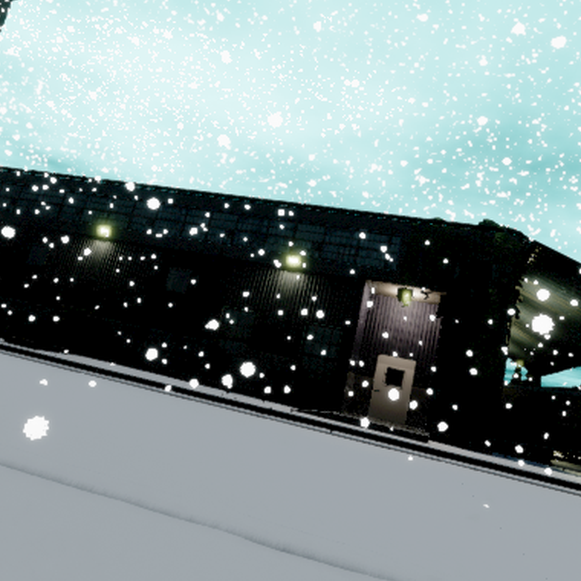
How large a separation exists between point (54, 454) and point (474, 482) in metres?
8.66

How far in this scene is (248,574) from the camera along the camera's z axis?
2.58m

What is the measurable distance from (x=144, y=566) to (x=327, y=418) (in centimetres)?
1395

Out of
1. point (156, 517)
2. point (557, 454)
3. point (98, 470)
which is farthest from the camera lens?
point (557, 454)

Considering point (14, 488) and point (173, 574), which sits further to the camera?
point (14, 488)

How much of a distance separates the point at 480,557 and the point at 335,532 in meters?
1.53

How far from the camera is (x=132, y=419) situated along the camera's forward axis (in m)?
8.76

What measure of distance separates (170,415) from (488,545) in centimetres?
690

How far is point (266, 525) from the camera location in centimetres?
335

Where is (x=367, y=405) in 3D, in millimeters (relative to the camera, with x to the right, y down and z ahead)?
(3117, 4560, 19587)

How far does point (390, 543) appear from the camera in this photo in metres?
4.65

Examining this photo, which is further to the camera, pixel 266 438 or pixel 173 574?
pixel 266 438

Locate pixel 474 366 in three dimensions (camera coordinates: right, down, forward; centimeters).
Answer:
(634, 257, 1665)

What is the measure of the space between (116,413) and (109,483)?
5.91 m

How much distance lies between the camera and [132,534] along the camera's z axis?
279 cm

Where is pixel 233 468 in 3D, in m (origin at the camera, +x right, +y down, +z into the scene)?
(-0.72, 2.29, 6.49)

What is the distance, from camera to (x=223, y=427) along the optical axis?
410 inches

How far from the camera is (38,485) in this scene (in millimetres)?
3287

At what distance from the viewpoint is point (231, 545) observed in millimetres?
2932

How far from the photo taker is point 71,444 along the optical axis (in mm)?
5863

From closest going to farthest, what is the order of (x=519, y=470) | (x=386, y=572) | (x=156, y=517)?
(x=386, y=572)
(x=156, y=517)
(x=519, y=470)

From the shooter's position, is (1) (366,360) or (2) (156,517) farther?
(1) (366,360)

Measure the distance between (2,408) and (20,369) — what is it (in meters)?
6.60
